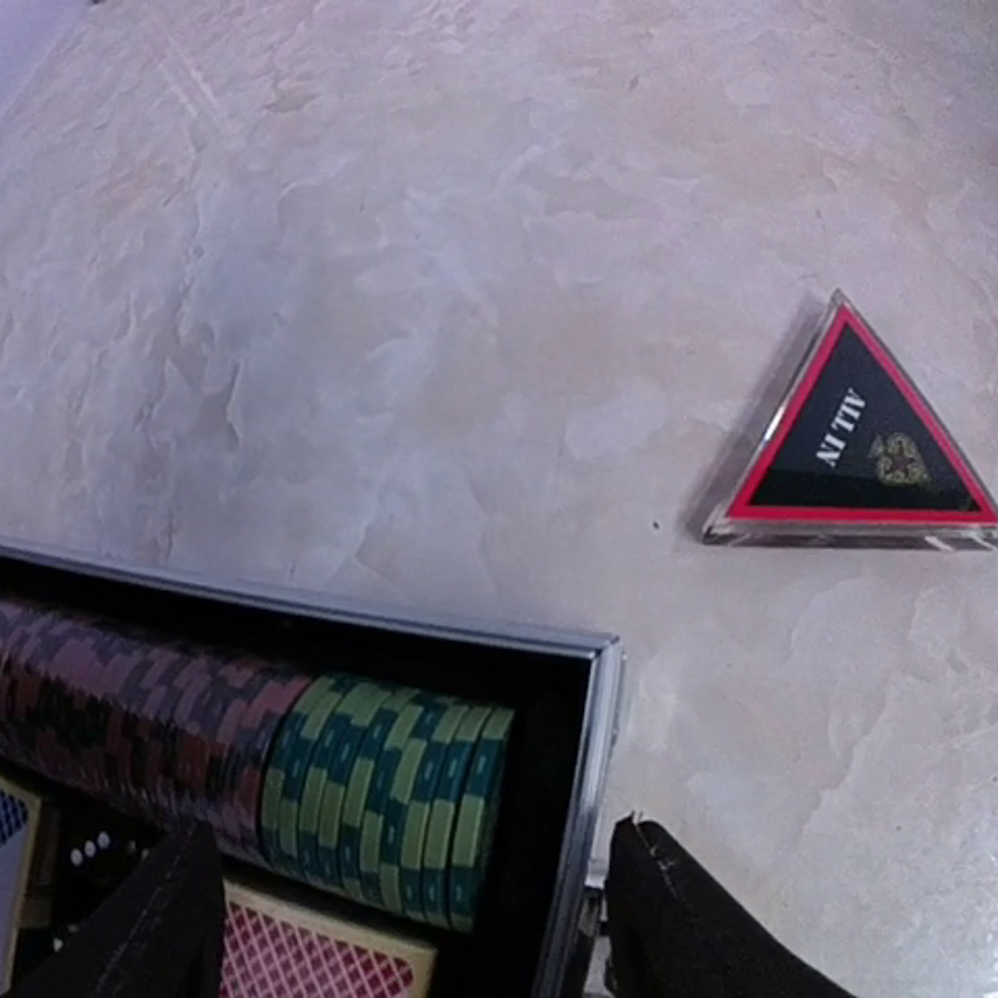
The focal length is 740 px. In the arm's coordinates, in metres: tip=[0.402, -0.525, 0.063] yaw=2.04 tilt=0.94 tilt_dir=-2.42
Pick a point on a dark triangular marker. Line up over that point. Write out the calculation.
Dark triangular marker: at (855, 466)
Spot straight below the gripper: (423, 861)
Error right in the picture ≈ 0.084 m
Error up in the picture ≈ 0.066 m
Picture right, in the arm's axes = (cos(yaw), sin(yaw)) = (cos(2.04), sin(2.04)) = (-0.452, 0.892)
Picture up, in the arm's axes = (-sin(yaw), cos(yaw)) = (-0.892, -0.452)
Move = error right · picture right + error up · picture up = 0.084 · (-0.452, 0.892) + 0.066 · (-0.892, -0.452) = (-0.097, 0.045) m
Target = tip + move = (0.402, -0.525) + (-0.097, 0.045) = (0.305, -0.480) m
Distance to move = √((-0.097)² + 0.045²) = 0.107 m
Lined up already (within 0.02 m)? 0.107 ≥ 0.02, so no
